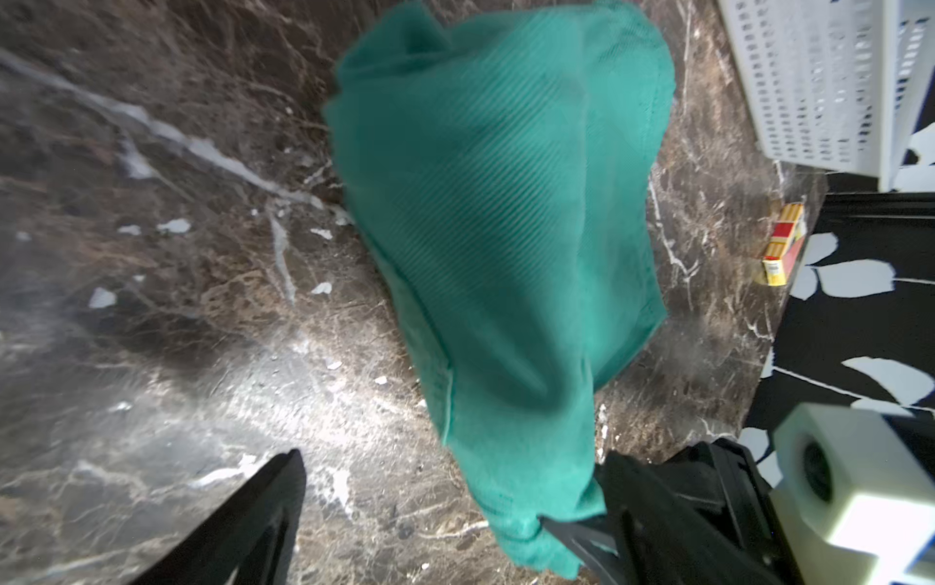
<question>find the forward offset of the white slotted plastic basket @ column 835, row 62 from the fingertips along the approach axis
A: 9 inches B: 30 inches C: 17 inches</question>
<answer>A: 9 inches</answer>
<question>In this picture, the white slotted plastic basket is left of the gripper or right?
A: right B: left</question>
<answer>A: right</answer>
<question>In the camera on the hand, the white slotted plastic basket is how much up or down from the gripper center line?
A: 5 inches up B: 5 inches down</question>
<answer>A: 5 inches up</answer>
